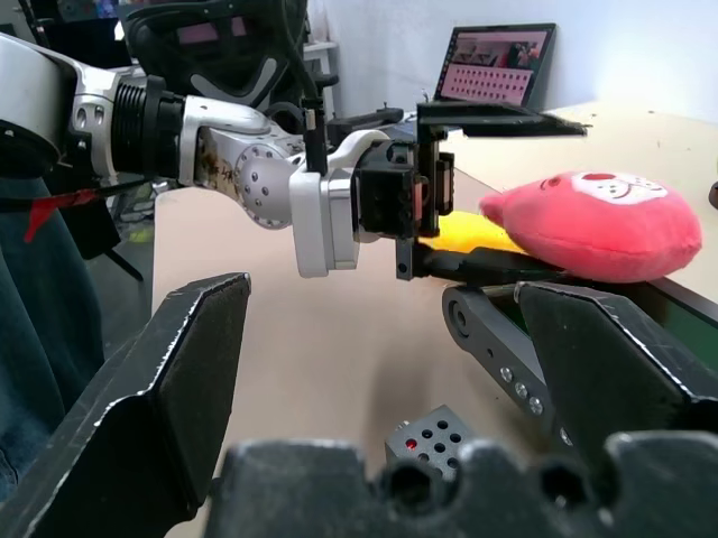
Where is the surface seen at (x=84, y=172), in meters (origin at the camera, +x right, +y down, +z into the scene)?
(-0.163, -0.059, 0.266)

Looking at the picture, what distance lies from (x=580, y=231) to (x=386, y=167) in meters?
0.097

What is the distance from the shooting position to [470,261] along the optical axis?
24.0cm

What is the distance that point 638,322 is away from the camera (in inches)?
2.73

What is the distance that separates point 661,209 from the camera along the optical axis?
20.2 centimetres

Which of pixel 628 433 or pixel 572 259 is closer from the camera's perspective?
pixel 628 433

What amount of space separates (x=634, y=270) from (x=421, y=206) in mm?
103

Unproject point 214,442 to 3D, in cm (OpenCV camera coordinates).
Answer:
(-2.3, 2.9, 7.3)

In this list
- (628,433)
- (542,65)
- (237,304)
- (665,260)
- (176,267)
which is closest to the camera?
(628,433)

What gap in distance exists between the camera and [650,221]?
199 millimetres

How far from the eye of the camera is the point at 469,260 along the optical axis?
24.1 centimetres

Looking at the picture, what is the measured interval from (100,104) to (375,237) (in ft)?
0.578

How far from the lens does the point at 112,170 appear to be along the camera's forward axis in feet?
0.883

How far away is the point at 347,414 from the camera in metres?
0.264

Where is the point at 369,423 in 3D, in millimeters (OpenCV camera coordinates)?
(9, 89, 256)

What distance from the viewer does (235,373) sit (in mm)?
88

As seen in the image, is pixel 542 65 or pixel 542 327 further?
pixel 542 65

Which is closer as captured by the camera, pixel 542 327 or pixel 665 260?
pixel 542 327

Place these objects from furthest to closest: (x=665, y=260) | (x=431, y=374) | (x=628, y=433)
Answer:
(x=431, y=374) > (x=665, y=260) > (x=628, y=433)

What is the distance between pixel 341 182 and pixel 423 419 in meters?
0.120

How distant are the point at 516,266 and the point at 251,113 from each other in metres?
0.184

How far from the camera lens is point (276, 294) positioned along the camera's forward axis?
1.233 ft

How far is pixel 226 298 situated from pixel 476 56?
1177 mm
